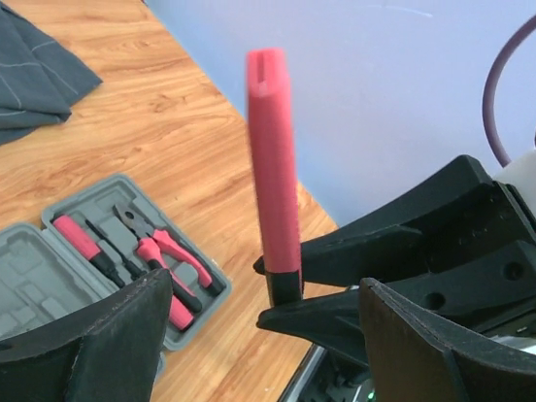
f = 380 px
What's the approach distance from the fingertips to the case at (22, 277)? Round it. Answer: around 11 centimetres
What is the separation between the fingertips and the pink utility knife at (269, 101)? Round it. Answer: around 8 centimetres
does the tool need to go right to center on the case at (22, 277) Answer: no
